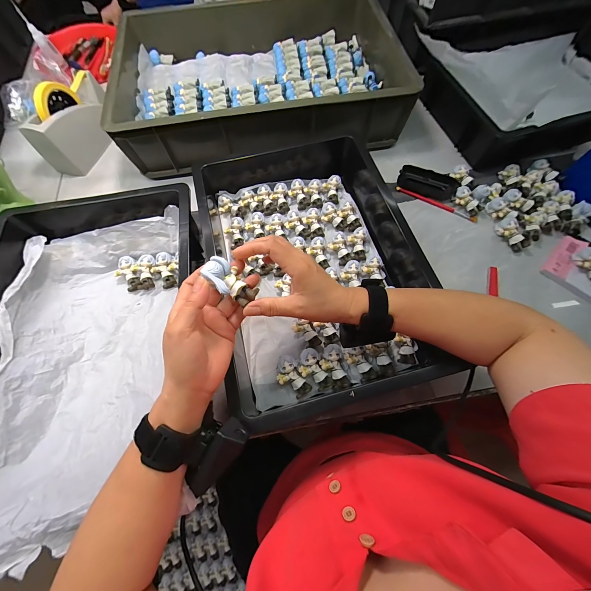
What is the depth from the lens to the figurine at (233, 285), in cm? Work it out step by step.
Edges: (207, 261), (251, 302)
Actual size parallel to the image plane ≈ 6.1 cm
Size in pixels = √((251 - 207)² + (302 - 261)²) = 60 px
Focal length ≈ 250 px
Depth = focal length · actual size / size in pixels = 250 · 6.1 / 60 = 25.4 cm
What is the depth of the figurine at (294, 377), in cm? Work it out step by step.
Edges: (280, 358), (308, 395)
Actual size parallel to the image plane ≈ 6.7 cm
Size in pixels = √((308 - 280)² + (395 - 358)²) = 46 px
Depth = focal length · actual size / size in pixels = 250 · 6.7 / 46 = 36.4 cm
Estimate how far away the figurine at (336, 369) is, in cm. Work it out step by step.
Edges: (328, 344), (342, 389)
Actual size parallel to the image plane ≈ 6.8 cm
Size in pixels = √((342 - 328)² + (389 - 344)²) = 47 px
Depth = focal length · actual size / size in pixels = 250 · 6.8 / 47 = 36.2 cm
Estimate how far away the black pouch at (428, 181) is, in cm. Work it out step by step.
Edges: (399, 173), (456, 192)
Actual size parallel to the image plane ≈ 12.3 cm
Size in pixels = √((456 - 399)² + (192 - 173)²) = 60 px
Depth = focal length · actual size / size in pixels = 250 · 12.3 / 60 = 51.2 cm
